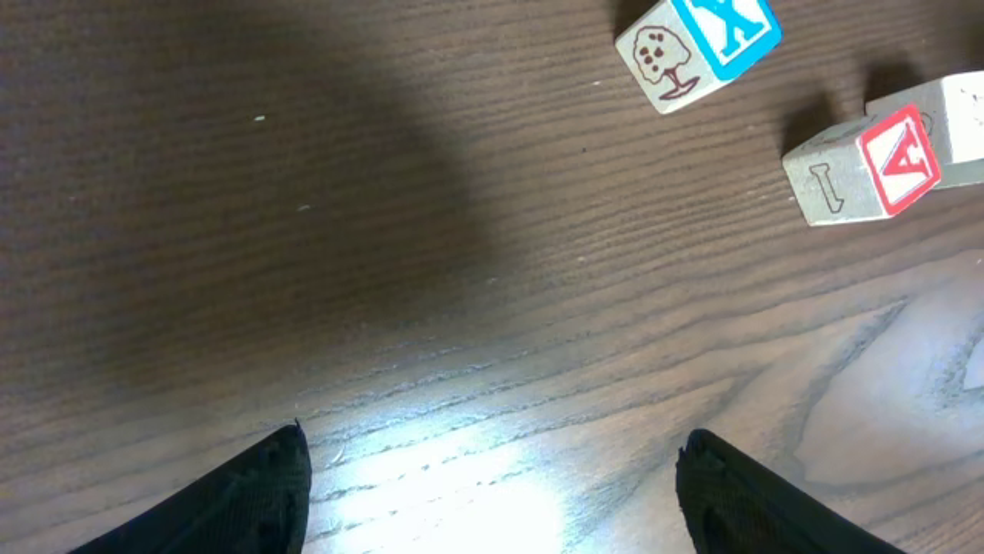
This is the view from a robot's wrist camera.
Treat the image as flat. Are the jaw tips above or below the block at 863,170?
In the image, the jaw tips are below the block at 863,170.

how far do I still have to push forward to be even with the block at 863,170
Something like 3.6 inches.

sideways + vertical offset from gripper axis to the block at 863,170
Move 4.8 inches to the right and 1.3 inches up.

